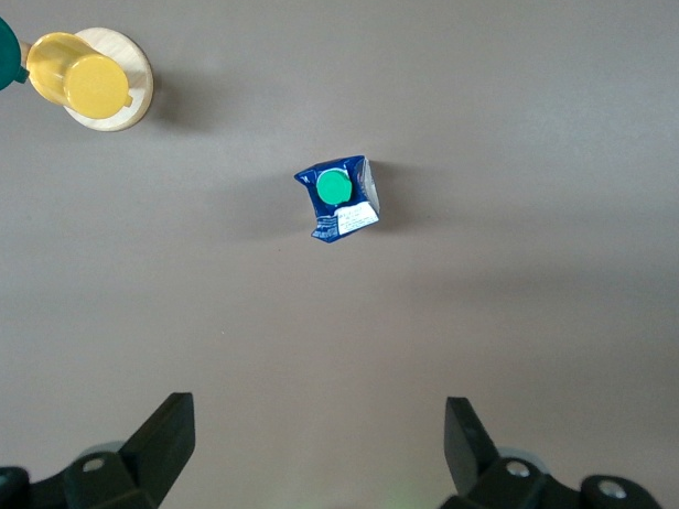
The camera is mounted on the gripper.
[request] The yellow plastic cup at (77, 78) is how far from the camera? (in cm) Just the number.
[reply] 42.6
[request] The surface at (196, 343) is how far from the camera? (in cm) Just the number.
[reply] 64.9
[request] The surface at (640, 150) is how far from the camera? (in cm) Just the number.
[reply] 55.9
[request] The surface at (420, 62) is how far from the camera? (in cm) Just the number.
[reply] 55.7
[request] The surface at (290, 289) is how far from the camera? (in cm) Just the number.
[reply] 62.4
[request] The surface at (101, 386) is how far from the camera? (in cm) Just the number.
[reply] 67.2
